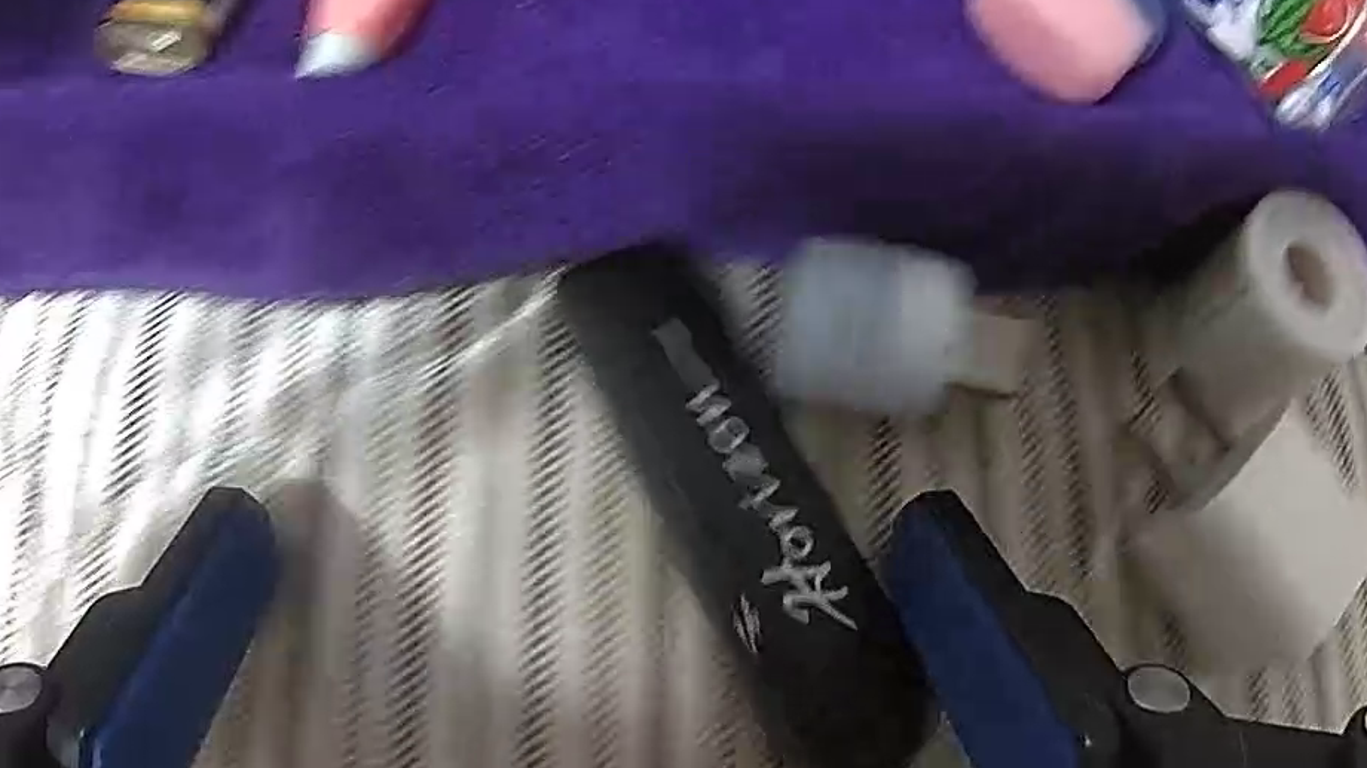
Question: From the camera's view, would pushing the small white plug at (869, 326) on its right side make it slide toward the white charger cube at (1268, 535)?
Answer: no

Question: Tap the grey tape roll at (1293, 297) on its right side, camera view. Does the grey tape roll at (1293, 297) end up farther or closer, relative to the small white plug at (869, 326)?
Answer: closer

